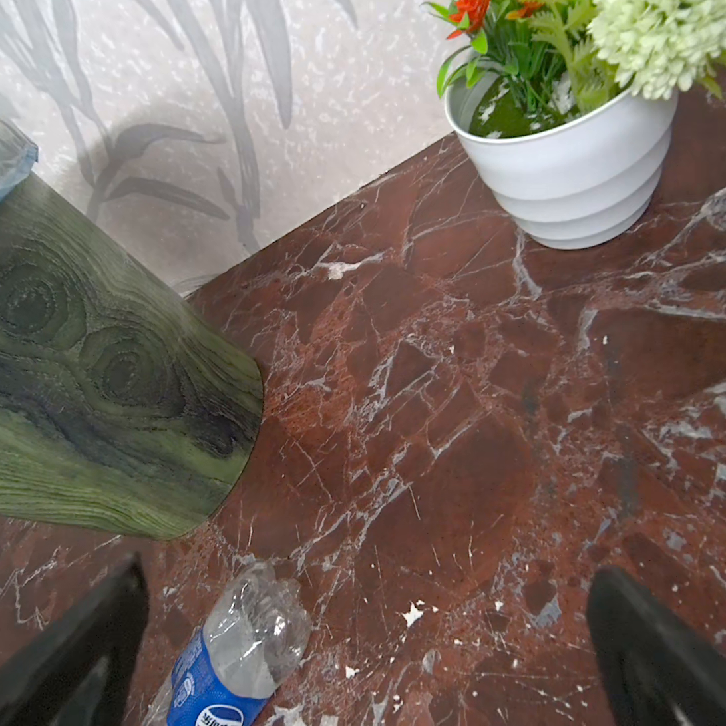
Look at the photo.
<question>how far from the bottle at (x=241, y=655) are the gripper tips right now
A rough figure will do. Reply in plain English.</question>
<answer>That's about 217 millimetres.</answer>
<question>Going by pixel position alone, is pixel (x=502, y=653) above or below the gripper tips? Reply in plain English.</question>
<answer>In the picture, pixel (x=502, y=653) is below the gripper tips.</answer>
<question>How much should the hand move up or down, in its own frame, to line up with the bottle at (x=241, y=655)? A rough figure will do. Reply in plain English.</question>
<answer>You'd move 185 millimetres down.</answer>
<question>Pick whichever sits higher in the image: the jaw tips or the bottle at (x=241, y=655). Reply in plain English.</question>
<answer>The jaw tips are higher in the image.</answer>
